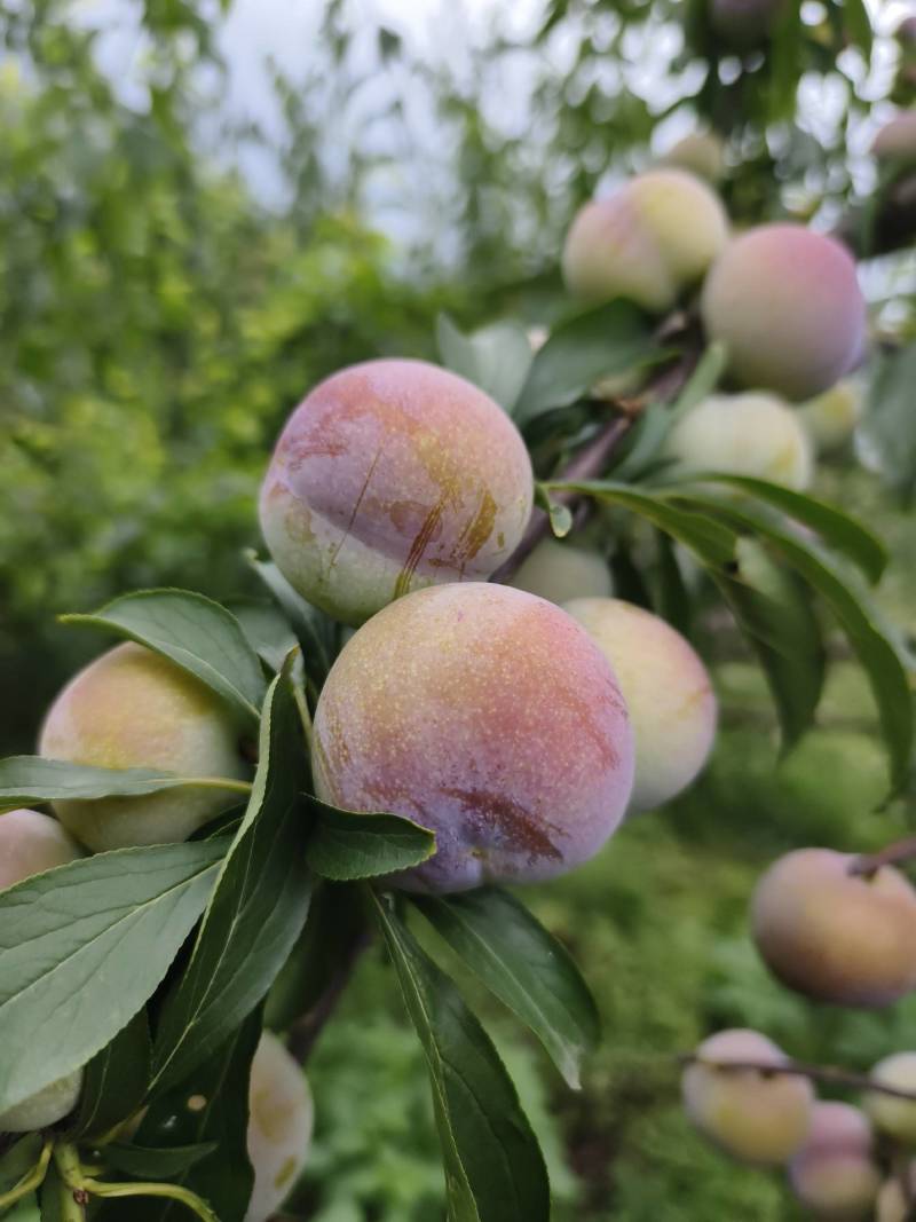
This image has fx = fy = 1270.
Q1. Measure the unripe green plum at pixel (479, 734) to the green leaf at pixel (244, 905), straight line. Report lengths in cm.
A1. 4.3 centimeters

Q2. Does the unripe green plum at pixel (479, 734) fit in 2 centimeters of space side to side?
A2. no

